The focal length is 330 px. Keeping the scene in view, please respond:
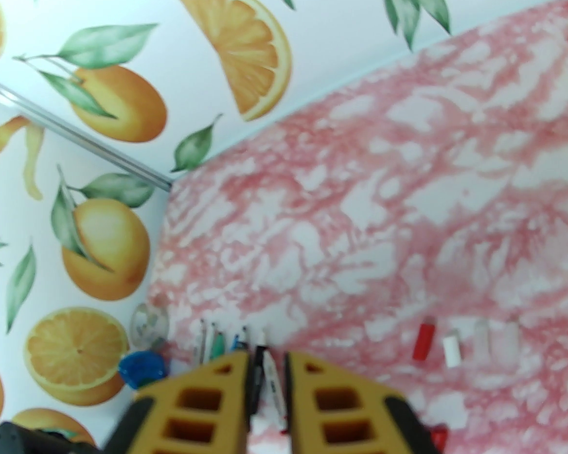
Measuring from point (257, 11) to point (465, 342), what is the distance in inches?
20.87

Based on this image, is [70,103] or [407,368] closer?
[407,368]

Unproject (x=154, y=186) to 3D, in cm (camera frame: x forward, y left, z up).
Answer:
(91.2, 38.6, 11.9)

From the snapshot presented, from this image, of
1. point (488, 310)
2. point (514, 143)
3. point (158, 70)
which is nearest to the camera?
point (488, 310)

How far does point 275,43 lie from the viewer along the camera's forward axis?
0.485 m

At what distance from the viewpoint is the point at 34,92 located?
573mm

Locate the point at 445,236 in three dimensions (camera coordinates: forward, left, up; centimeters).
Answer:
(32.1, -17.6, -1.2)

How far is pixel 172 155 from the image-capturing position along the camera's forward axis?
81.5cm

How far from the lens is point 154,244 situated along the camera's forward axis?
0.875 m

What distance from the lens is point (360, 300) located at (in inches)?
14.50

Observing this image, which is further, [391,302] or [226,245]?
[226,245]

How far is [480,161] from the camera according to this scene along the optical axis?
31.5 centimetres

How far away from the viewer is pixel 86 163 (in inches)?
29.70

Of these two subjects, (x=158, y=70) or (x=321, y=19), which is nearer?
(x=321, y=19)

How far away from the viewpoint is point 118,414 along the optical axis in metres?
0.664

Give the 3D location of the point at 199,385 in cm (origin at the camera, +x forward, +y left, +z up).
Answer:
(7.0, 2.0, -3.9)

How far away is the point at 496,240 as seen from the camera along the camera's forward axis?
0.277 m

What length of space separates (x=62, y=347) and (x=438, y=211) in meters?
0.833

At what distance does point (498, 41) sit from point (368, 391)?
19.50 inches

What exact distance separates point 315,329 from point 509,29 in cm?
51.7

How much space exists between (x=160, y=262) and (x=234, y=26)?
561 millimetres

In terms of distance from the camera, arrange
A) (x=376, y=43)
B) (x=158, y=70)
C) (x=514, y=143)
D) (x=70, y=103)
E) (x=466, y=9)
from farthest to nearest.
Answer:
(x=70, y=103), (x=158, y=70), (x=376, y=43), (x=466, y=9), (x=514, y=143)

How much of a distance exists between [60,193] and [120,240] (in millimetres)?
215
